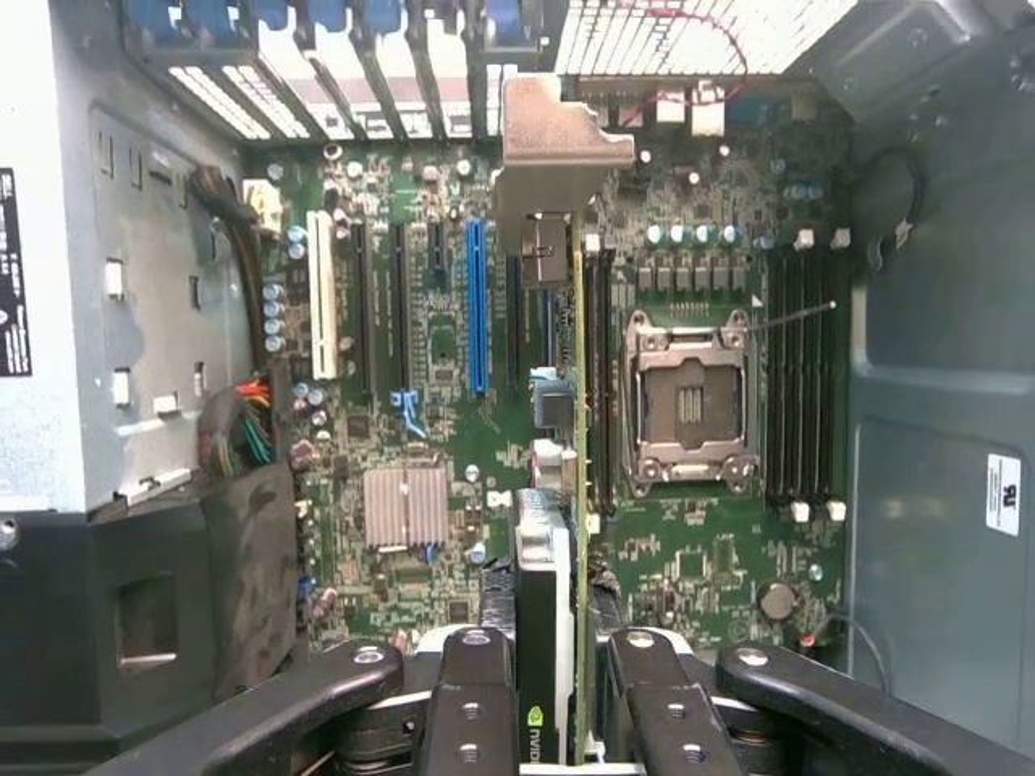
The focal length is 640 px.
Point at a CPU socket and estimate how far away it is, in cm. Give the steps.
Position in the image: (688, 413)
Endpoints: (687, 328), (691, 480)
Size in the image = sqrt((691 - 687)**2 + (480 - 328)**2) = 152 px
True size ~ 8.4 cm
Distance from the camera = focal length * true size / size in the image = 640 * 8.4 / 152 = 35.4 cm
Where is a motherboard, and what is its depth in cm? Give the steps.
Position in the image: (429, 362)
Endpoints: (293, 418), (846, 363)
Size in the image = sqrt((846 - 293)**2 + (418 - 363)**2) = 556 px
True size ~ 30.5 cm
Distance from the camera = focal length * true size / size in the image = 640 * 30.5 / 556 = 35.1 cm
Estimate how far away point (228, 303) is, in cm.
31.4
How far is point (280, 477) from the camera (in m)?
0.308
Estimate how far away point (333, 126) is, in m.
0.313
